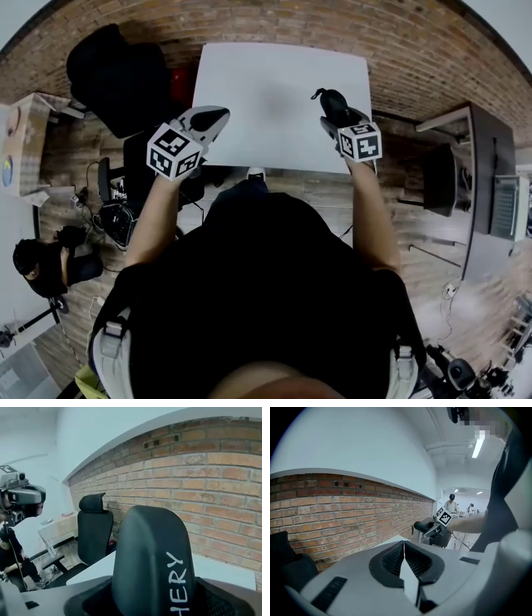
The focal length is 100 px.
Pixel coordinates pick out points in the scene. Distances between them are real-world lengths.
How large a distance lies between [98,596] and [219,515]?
525mm

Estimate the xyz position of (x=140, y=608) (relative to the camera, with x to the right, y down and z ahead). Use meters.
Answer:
(0.003, 0.083, 0.067)

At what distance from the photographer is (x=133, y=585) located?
78 millimetres

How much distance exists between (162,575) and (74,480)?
7.267 ft

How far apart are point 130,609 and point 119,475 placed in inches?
34.54

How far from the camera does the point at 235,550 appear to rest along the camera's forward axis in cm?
31.9

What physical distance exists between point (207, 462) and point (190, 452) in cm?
9.3

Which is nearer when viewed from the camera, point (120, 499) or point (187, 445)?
point (187, 445)

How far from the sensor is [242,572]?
0.264 m

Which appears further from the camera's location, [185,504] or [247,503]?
[185,504]

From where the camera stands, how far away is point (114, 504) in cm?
101.9

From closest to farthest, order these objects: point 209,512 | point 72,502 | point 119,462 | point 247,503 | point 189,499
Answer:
point 247,503 < point 209,512 < point 189,499 < point 119,462 < point 72,502

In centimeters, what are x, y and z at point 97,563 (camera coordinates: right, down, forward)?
(-20.8, 29.9, 57.2)

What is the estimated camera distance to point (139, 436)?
60.7cm

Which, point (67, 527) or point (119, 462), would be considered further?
point (67, 527)

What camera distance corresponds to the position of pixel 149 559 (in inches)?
3.24

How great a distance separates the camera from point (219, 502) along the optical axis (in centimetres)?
35.6

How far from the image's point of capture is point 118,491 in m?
0.914

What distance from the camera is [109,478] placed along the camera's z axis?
0.973m

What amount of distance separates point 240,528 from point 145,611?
20.57 inches

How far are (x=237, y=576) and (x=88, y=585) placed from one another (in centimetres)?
60.3

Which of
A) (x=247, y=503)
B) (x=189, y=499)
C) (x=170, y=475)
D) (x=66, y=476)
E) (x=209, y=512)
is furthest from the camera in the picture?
(x=66, y=476)

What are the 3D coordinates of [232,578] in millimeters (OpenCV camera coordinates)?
(450, 301, 266)
